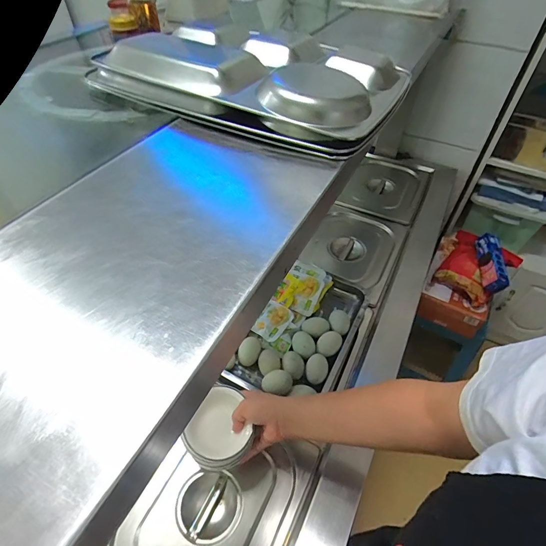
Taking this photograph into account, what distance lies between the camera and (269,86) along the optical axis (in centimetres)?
35.6

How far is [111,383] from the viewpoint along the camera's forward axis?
1233mm

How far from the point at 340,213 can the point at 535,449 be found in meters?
0.883

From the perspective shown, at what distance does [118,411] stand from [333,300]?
2.773 ft

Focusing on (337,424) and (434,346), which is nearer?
(337,424)

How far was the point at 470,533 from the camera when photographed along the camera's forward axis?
0.819 feet

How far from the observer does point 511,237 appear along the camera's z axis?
1388 mm

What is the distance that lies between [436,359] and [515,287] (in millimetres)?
434

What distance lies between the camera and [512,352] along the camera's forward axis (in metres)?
0.333

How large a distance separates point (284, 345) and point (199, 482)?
0.939 feet

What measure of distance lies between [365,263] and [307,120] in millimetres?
692

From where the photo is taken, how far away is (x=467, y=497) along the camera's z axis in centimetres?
26.4

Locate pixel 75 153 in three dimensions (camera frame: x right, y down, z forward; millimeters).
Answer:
(-715, -432, 1277)

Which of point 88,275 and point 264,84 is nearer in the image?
point 264,84

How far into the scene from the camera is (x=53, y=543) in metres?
1.127

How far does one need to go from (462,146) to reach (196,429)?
154.1 cm

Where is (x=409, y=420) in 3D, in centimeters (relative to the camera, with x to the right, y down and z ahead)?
(16.4, 17.8, 42.4)

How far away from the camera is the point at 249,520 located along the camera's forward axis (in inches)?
21.55

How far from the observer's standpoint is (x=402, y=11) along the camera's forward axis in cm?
86.3

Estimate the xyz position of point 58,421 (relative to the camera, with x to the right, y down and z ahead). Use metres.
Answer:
(-0.726, 0.503, 1.195)

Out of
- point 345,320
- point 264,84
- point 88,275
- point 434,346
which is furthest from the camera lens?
point 434,346

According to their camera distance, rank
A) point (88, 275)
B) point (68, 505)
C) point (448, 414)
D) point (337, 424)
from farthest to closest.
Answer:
point (68, 505)
point (88, 275)
point (337, 424)
point (448, 414)

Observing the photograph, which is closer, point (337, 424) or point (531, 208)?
point (337, 424)
